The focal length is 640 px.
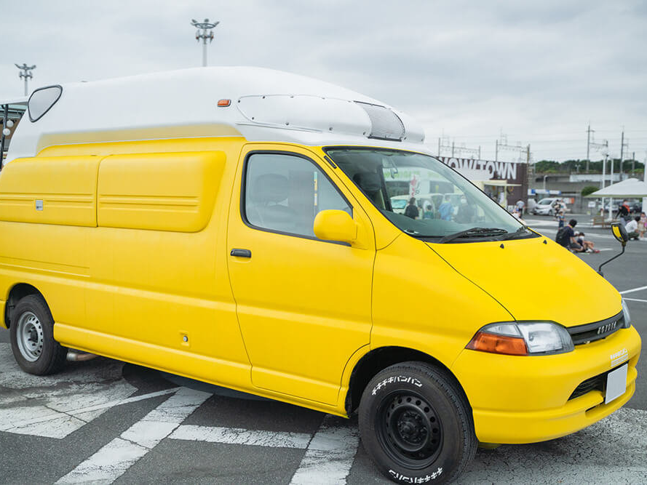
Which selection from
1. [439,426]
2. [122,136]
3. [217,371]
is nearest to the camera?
[439,426]

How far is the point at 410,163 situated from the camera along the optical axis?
4.71 m

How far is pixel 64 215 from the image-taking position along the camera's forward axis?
18.0 ft

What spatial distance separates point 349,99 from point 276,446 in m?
2.50

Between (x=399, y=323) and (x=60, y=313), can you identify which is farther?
(x=60, y=313)

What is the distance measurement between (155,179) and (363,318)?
2.04 meters

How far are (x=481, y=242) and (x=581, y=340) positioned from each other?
80 centimetres

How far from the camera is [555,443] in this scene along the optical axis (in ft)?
14.3

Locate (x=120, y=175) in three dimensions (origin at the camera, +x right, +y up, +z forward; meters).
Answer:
(-1.62, 0.53, 5.06)

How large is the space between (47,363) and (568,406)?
446 centimetres

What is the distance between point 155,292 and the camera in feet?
15.7

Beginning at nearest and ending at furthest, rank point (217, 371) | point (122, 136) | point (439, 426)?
1. point (439, 426)
2. point (217, 371)
3. point (122, 136)

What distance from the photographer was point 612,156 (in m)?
62.8

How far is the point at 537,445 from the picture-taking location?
435 cm

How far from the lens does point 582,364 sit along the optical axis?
3446 mm

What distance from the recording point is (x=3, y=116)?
863 cm

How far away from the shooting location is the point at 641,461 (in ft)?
13.4

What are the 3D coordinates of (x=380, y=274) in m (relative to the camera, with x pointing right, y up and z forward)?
(0.33, -0.19, 3.71)

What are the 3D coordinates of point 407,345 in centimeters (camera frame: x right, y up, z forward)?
(48, -58, 361)

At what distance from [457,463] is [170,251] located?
2476 millimetres

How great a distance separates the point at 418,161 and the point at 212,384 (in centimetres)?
230

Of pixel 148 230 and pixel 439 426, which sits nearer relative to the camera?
pixel 439 426

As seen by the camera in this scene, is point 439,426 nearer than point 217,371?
Yes
